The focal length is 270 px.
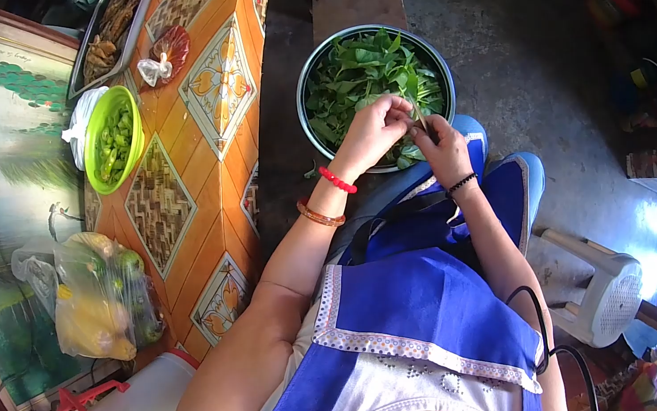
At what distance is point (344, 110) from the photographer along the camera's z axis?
0.47m

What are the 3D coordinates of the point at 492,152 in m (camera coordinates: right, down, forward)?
(0.625, -0.199, 0.890)

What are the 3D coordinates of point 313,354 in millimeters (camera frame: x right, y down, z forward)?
(-12, 107, 174)

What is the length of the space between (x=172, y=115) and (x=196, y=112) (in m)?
0.05

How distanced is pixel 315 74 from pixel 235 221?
0.33 m

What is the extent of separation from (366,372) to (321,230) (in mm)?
219

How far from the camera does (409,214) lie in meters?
0.43

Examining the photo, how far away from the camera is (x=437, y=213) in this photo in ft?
1.37

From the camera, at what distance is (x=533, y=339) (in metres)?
0.19

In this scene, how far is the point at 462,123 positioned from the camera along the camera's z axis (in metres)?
0.47

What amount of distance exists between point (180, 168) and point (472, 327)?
0.41 m

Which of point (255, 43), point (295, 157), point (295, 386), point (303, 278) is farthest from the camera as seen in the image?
point (295, 157)

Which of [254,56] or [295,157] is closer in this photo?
[254,56]

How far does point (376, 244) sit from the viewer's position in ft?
1.34

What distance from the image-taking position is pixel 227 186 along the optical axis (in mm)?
361

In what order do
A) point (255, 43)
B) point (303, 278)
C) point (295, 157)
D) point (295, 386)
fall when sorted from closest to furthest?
1. point (295, 386)
2. point (303, 278)
3. point (255, 43)
4. point (295, 157)

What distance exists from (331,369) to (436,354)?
77 millimetres

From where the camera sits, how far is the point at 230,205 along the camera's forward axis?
1.219 feet

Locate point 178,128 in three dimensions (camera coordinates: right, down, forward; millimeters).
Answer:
(-230, -112, 356)

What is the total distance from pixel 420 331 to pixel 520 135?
40.91 inches

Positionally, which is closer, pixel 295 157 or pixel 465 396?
pixel 465 396

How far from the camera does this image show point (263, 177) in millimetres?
1095

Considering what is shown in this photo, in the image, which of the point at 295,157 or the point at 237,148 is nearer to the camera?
the point at 237,148
